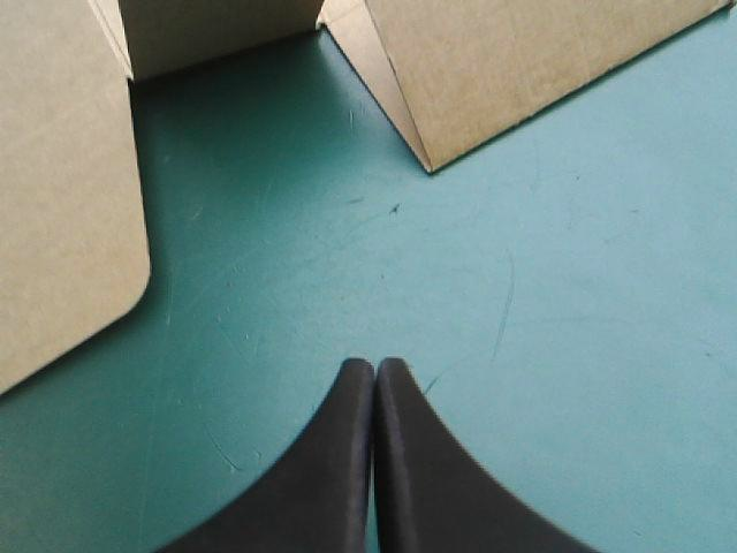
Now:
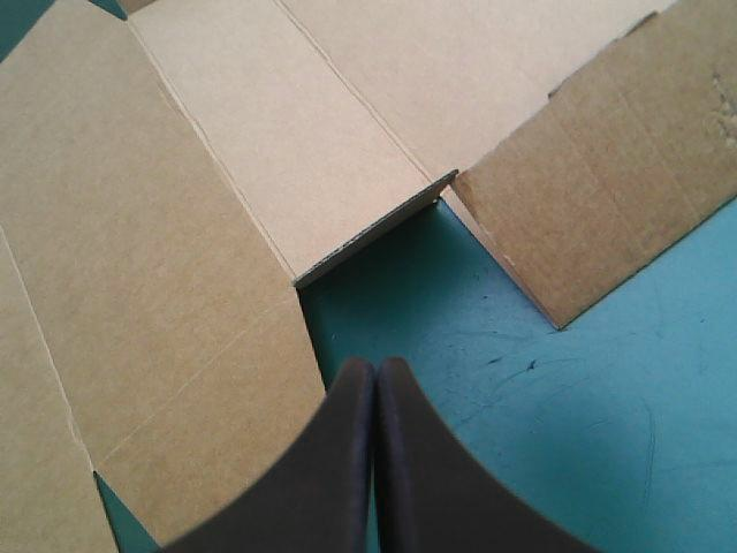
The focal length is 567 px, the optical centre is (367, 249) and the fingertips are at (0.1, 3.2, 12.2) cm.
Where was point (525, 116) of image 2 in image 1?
out of view
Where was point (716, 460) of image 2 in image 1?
[571, 315]
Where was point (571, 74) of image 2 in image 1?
out of view
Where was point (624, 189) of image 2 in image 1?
[525, 13]
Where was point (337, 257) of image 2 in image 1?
[188, 57]
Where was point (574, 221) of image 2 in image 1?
[468, 34]
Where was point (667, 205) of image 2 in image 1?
[563, 48]
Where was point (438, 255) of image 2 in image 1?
[307, 82]
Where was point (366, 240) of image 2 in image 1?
[227, 39]
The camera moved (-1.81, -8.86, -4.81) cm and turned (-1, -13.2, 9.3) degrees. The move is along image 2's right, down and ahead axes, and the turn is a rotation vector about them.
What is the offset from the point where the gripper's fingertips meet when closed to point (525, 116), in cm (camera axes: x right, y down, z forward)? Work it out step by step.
Match in image 1: out of view, so can't triangulate
Depth by eye ≈ 33.5 cm
Right of the camera = (x − centre x) × depth ÷ focal length = (525 − 367) × 33.5 ÷ 567 = 9.3 cm
Down from the camera = (y − centre y) × depth ÷ focal length = (116 − 249) × 33.5 ÷ 567 = -7.9 cm
From the fingertips = (right, down, depth) − fingertips = (9.3, -7.9, 33.5) − (0.1, 3.2, 12.2) = (9.2, -11.1, 21.3) cm
Would closing now pinch that exact spot? no
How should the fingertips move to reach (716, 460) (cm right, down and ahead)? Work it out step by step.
Match in image 1: (571, 315)
Lens distortion: small
Corrected for the turn = (571, 315) rotated by (1, 13.2, -9.3) degrees = (743, 263)
Disparity in y = 263 − 460 = -197 px
Pixels from centre = 263 − 249 = 14 px
Depth = (focal length × move down − pixels from centre × move ahead) ÷ disparity = (567 × (-8.86) − 14 × (-4.81)) ÷ (-197) = (-5023.62 − (-67.34)) ÷ (-197) = -4956.28 ÷ (-197) = 25.2 cm
Right of the camera ≈ 15.4 cm
Down from the camera ≈ 9.2 cm
From the fingertips = (right, down, depth) − fingertips = (15.4, 9.2, 25.2) − (0.1, 3.2, 12.2) = (15.3, 6.0, 13.0) cm
Would closing now pinch that exact spot? no
